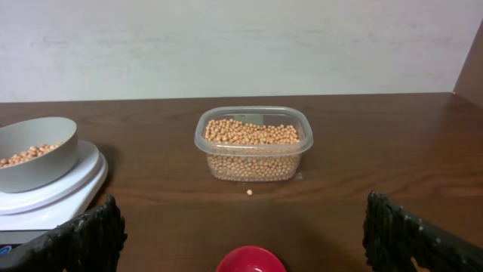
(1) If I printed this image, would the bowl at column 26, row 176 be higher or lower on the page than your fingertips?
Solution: higher
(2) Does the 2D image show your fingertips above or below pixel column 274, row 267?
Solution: above
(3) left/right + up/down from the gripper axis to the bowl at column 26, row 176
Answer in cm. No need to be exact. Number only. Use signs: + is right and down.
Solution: -24, 8
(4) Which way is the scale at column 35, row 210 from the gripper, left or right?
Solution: left
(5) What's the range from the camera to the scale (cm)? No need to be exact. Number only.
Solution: 28
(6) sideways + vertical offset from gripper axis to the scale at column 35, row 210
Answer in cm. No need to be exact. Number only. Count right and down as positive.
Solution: -24, 13
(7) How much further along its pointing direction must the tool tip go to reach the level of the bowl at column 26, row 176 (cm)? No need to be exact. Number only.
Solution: 15
